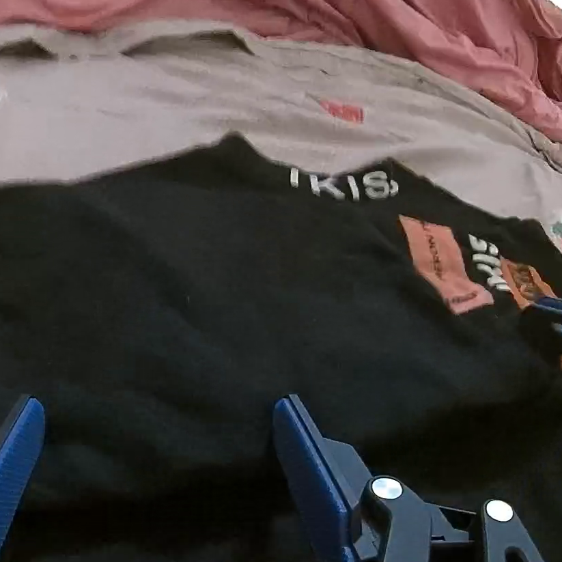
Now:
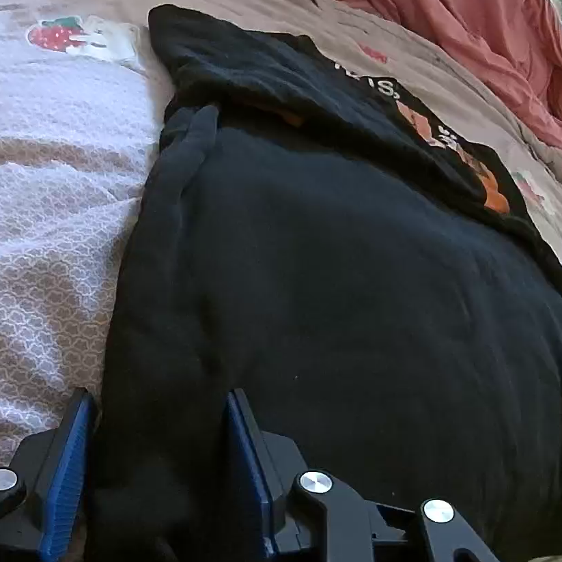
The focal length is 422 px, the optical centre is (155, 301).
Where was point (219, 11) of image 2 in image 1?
[98, 126]
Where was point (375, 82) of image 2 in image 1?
[359, 180]
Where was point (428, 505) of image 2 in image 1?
on the gripper
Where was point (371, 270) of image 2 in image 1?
out of view
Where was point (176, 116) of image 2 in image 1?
out of view
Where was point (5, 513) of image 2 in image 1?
on the gripper
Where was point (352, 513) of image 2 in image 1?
on the gripper
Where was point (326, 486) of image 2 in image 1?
on the gripper
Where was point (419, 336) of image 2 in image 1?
out of view
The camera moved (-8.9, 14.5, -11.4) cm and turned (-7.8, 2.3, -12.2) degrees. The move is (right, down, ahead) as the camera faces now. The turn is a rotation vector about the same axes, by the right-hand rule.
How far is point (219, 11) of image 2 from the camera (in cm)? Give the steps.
Same point in image 1: (98, 126)
Lens distortion: too large to triangulate
Depth by eye ≈ 37.3 cm
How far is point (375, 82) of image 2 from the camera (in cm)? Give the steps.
Same point in image 1: (359, 180)
Lens distortion: too large to triangulate
Depth by eye ≈ 35.1 cm
